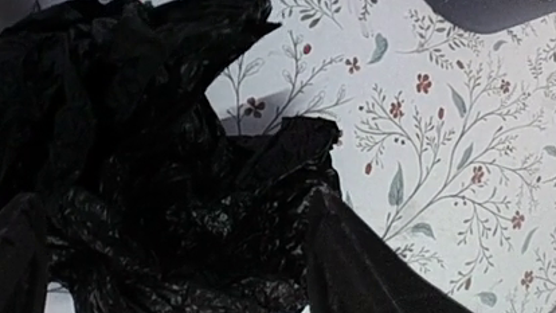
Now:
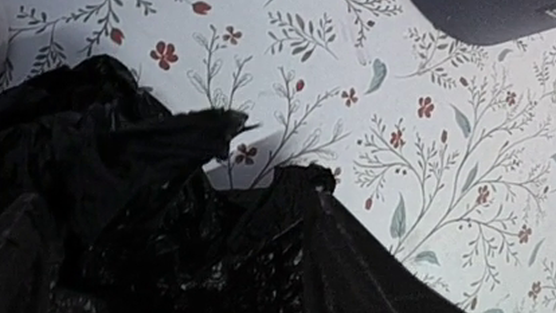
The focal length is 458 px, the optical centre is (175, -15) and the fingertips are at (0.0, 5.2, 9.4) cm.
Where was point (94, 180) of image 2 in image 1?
[138, 42]
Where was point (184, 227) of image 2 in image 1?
[196, 160]
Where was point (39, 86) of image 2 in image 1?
[75, 8]
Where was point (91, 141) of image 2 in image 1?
[134, 12]
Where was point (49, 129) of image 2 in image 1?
[86, 31]
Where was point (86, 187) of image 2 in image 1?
[128, 52]
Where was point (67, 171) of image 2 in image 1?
[107, 52]
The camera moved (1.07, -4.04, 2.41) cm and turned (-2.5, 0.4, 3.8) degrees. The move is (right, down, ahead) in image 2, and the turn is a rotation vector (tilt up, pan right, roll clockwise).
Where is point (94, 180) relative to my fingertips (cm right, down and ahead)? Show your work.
Same point in image 1: (138, 42)
Lens distortion: too large to triangulate
Estimated depth ≈ 12.0 cm
Right of the camera ≈ -2.3 cm
Down from the camera ≈ 5.5 cm
Offset = (right, down, depth) − fingertips = (-2.3, 5.5, 12.0) − (0.0, 5.2, 9.4) = (-2.3, 0.3, 2.6) cm
Between the fingers? no
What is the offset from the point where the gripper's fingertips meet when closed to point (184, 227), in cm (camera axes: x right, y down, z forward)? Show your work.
Same point in image 1: (196, 160)
Lens distortion: too large to triangulate
Estimated depth ≈ 20.3 cm
Right of the camera ≈ 0.4 cm
Down from the camera ≈ 11.8 cm
Offset = (right, down, depth) − fingertips = (0.4, 11.8, 20.3) − (0.0, 5.2, 9.4) = (0.4, 6.6, 10.9) cm
Between the fingers? no
